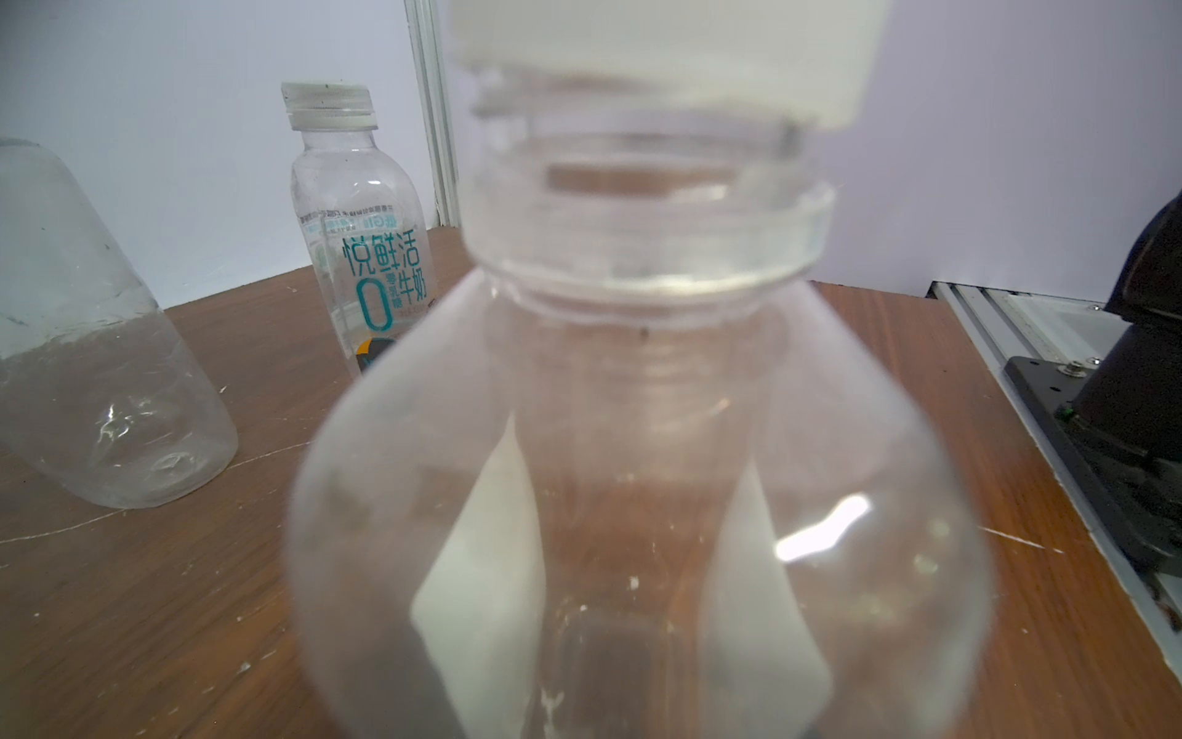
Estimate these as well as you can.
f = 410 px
<question>If the image were mistakenly rotated 180 degrees, which side of centre would the bottle at (359, 211) land on, left or right?</question>
<answer>Right</answer>
<question>When resizing the outline of the bottle at (359, 211) to match the cap at (326, 106), would a scale factor above 1 be an error?</question>
<answer>Yes</answer>
<question>With pixel x increasing to the right, is the cap at (326, 106)'s x-coordinate minus the image centre's x negative or positive?</question>
<answer>Negative</answer>
<question>Photographed from the same distance, which would take up more pixels in the image, the cap at (326, 106) or the bottle at (359, 211)?</question>
<answer>The bottle</answer>
